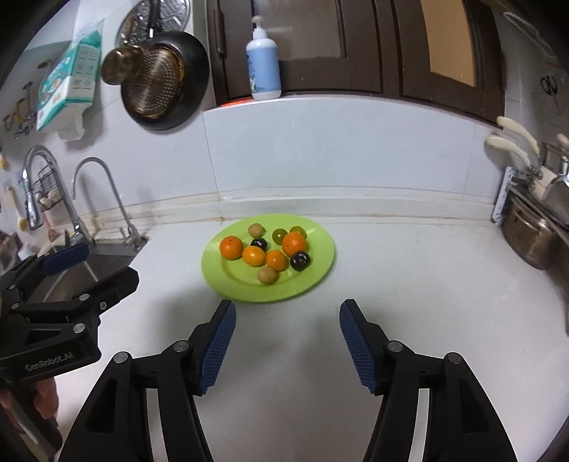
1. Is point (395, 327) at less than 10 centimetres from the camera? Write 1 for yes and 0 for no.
0
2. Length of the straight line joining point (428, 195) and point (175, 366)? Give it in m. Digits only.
0.520
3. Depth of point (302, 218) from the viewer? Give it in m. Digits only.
0.416
